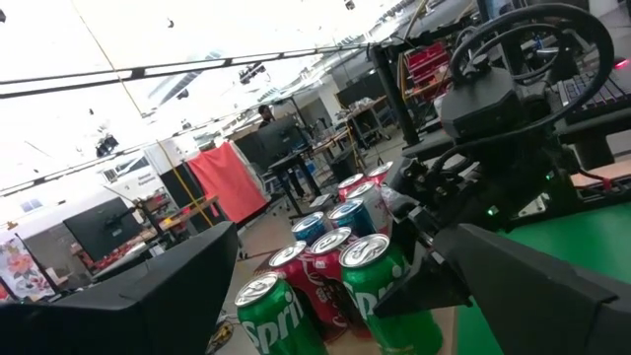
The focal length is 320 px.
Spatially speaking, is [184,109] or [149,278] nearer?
[149,278]

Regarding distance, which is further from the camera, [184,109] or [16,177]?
[184,109]

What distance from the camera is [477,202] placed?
0.280 m

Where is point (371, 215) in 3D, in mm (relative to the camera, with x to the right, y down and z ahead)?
(81, 54, 493)

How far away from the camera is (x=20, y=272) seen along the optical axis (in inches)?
139.29

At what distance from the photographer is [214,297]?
88 mm

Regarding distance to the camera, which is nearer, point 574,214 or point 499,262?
point 499,262

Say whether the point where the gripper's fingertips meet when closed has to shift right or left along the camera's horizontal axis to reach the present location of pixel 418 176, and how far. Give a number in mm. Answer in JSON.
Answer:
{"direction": "right", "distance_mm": 77}

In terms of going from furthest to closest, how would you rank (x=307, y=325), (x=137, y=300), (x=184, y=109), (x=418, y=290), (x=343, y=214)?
(x=184, y=109)
(x=343, y=214)
(x=307, y=325)
(x=418, y=290)
(x=137, y=300)

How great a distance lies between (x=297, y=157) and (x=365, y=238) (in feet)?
13.316

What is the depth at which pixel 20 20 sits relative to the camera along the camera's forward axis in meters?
2.661

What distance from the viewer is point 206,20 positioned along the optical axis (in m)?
3.843

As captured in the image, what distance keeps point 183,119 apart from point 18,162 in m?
2.099

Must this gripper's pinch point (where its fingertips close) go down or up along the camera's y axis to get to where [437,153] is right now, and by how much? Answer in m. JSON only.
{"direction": "up", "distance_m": 0.115}

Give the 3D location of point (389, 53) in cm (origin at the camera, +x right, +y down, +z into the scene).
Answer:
(25.7, -45.4, 114.1)

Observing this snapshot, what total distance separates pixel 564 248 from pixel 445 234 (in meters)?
0.470

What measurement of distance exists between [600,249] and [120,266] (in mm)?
3291

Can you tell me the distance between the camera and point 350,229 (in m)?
0.376

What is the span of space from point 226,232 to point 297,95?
5.590m

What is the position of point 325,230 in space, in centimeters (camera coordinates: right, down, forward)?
(1.0, 6.7, 43.2)

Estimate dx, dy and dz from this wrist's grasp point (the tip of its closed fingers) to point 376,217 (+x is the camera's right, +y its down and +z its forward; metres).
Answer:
(0.079, 0.038, 0.384)

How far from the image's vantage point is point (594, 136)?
2.707 feet

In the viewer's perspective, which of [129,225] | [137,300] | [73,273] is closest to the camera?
[137,300]

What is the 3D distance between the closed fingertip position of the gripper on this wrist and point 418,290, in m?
0.185

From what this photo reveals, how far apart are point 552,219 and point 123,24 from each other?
12.878 feet

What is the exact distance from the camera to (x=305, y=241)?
0.430 m

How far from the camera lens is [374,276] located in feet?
0.952
